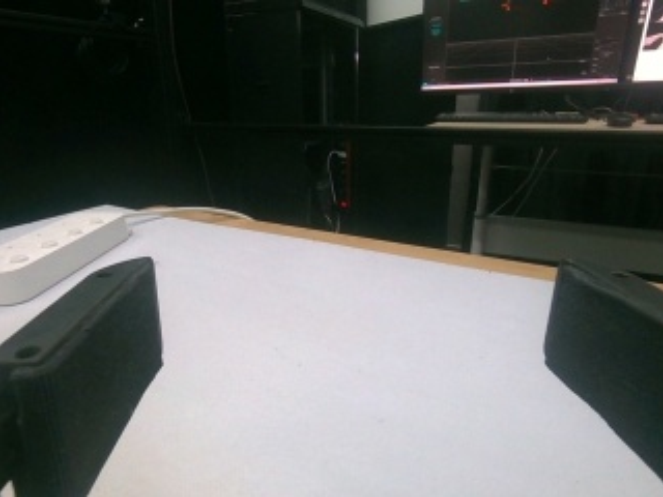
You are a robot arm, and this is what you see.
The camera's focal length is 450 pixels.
Q1. Give the pixel coordinates of a power strip. Write 'n/a' for anything that's not in the picture.
A1. [40, 255]

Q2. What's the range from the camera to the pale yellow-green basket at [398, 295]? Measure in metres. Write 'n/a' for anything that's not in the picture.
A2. n/a

Q3. Depth to the spot at [614, 477], please. Measure in metres.
A3. 0.210 metres

Q4. Judging from the image, how far is the spot at [347, 117] from the spot at [7, 270]? Measure in metres.
A4. 2.032 metres

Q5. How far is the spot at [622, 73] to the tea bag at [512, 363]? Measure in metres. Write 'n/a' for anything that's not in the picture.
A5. n/a

